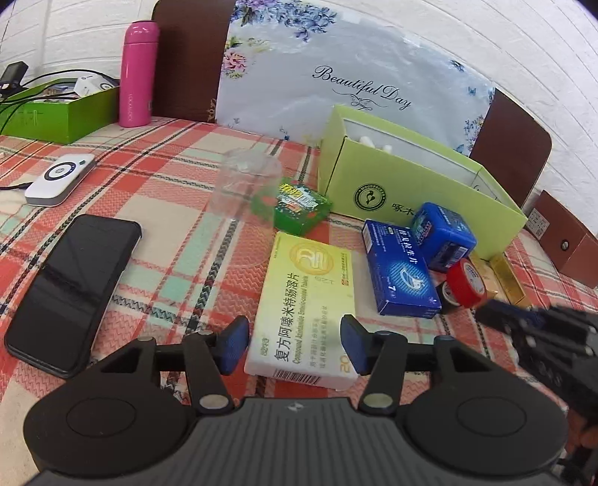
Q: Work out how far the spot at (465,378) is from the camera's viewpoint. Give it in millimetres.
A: ~61 mm
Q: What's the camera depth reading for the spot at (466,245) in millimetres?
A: ~251 mm
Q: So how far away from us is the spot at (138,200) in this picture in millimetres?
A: ~243 mm
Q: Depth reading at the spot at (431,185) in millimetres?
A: ~267 mm
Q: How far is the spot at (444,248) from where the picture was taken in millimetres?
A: ~255 mm
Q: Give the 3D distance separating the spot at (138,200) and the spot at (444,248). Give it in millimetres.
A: ~312 mm
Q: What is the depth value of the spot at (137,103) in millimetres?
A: ~373 mm
